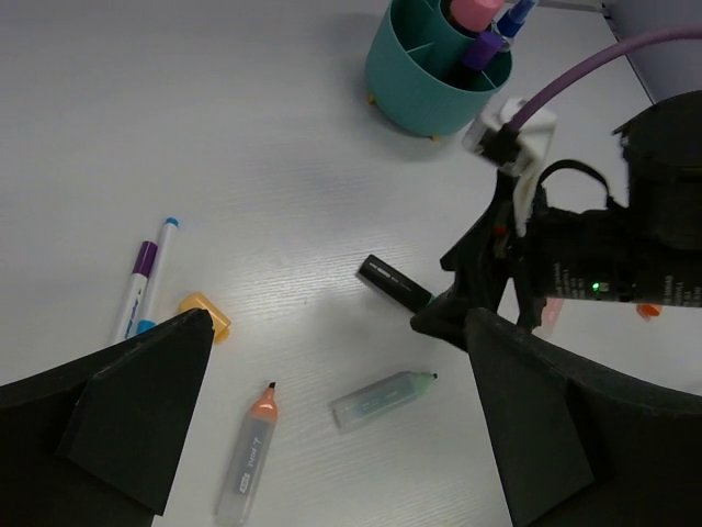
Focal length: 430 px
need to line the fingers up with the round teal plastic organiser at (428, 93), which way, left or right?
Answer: right
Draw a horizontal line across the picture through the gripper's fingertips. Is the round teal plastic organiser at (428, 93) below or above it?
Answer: above
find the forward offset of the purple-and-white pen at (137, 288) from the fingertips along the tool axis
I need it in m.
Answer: 0.120 m
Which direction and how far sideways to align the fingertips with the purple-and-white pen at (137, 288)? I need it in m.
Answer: left: 0.165 m
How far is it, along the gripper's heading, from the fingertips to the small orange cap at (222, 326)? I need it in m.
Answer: 0.100 m
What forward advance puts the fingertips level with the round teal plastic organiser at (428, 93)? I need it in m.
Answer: 0.330 m
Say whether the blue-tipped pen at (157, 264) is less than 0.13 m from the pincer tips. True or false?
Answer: false
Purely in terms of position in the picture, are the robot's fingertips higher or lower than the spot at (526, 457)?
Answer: higher
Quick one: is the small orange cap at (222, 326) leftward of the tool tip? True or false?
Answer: true
